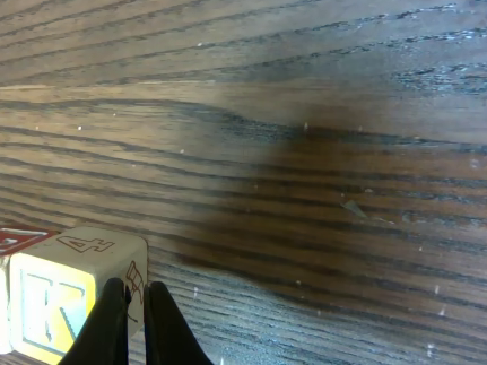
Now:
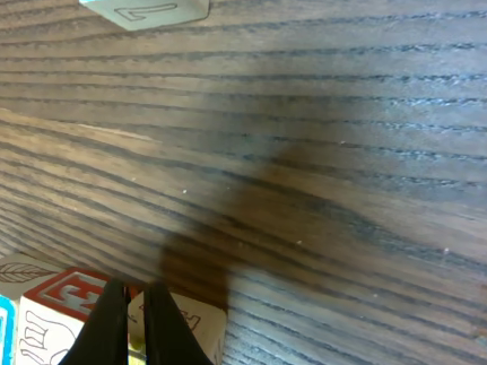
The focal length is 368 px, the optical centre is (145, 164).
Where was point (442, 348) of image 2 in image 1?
[320, 223]
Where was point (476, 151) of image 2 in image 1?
[312, 23]
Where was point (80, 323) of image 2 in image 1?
out of view
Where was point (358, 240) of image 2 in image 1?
[231, 135]
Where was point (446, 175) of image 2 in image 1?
[293, 52]
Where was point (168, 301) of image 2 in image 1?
on the gripper
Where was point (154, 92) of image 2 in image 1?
[39, 41]
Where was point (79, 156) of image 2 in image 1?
out of view
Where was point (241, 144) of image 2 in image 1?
[117, 70]
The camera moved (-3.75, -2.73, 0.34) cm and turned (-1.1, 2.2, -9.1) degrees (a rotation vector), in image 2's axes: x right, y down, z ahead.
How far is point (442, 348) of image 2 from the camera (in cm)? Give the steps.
In image 1: (320, 223)
Lens distortion: small
Without the rotation = (320, 223) rotated by (1.1, -2.2, 9.1) degrees = (292, 240)
Parallax in x = 292 − 442 = -150 px
Pixels from centre = 292 − 145 = 147 px
Depth = (focal length × move right − pixels from centre × move ahead) ÷ parallax = (368 × (-3.75) − 147 × 0.34) ÷ (-150) = (-1380 − 49.98) ÷ (-150) = -1429.98 ÷ (-150) = 9.5 cm
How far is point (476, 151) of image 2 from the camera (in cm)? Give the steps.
In image 1: (312, 23)
Lens distortion: small
Without the rotation = (312, 23) rotated by (1.1, -2.2, 9.1) degrees = (317, 44)
Parallax in x = 317 − 476 = -159 px
Pixels from centre = 317 − 145 = 172 px
Depth = (focal length × move right − pixels from centre × move ahead) ÷ parallax = (368 × (-3.75) − 172 × 0.34) ÷ (-159) = (-1380 − 58.48) ÷ (-159) = -1438.48 ÷ (-159) = 9.0 cm
